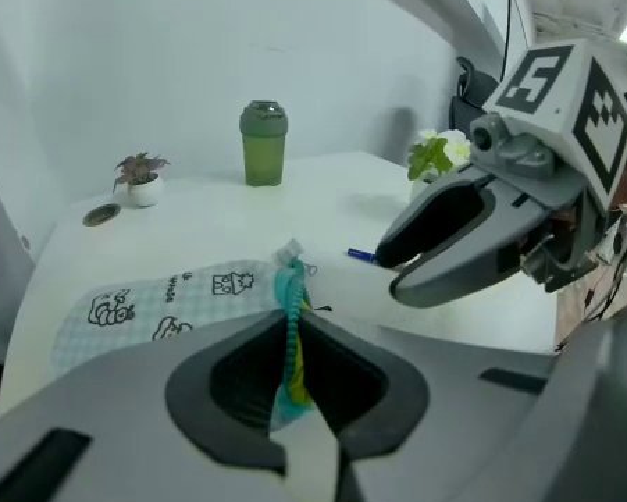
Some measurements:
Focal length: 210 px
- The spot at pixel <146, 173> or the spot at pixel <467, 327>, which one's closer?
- The spot at pixel <467, 327>.
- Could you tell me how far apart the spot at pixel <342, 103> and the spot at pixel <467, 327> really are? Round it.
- Roughly 70 cm.
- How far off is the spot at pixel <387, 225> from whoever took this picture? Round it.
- Roughly 32 cm.
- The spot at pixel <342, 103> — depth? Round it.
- Roughly 59 cm.
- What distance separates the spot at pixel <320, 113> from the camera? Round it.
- Roughly 57 cm.
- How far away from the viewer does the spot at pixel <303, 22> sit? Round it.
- Roughly 35 cm.
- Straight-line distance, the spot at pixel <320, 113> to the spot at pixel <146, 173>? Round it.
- Roughly 53 cm.
